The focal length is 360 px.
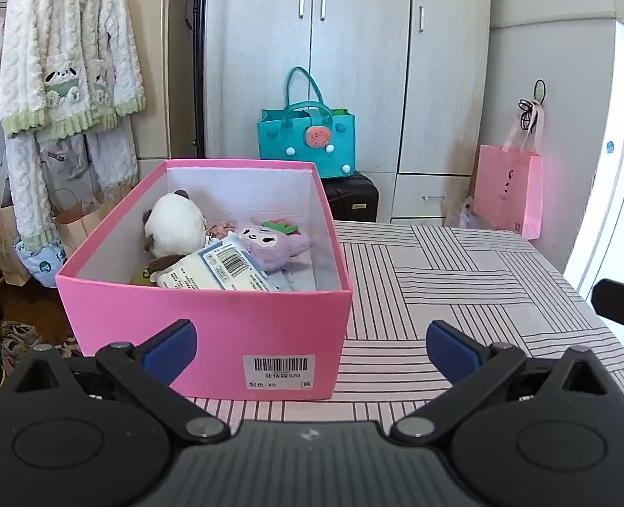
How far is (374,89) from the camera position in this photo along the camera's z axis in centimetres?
115.8

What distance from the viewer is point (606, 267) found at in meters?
0.828

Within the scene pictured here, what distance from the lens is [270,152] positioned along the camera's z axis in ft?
3.418

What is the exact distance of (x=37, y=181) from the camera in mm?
771

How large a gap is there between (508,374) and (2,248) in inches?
62.62

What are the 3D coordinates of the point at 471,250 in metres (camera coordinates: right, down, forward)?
(0.243, -0.003, 0.510)

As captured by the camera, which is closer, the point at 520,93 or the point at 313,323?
the point at 313,323

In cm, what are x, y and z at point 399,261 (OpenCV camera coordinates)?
(11.7, 1.2, 47.2)

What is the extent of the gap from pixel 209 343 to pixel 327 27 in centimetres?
114.7

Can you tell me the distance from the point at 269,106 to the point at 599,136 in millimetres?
1027

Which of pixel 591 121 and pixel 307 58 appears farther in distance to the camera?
pixel 307 58

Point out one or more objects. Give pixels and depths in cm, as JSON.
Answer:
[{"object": "barcode", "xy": [234, 262], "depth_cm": 33.7}, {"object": "striped table", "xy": [474, 288], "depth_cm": 42.5}, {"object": "purple plush", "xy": [273, 243], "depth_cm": 38.8}, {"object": "pink box", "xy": [209, 323], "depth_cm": 21.9}]

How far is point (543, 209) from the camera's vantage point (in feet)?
3.052

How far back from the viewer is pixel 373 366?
1.016ft

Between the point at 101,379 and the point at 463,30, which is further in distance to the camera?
the point at 463,30

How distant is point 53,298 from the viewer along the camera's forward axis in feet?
4.176

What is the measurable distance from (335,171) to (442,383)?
903 mm

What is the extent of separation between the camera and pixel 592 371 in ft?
0.219
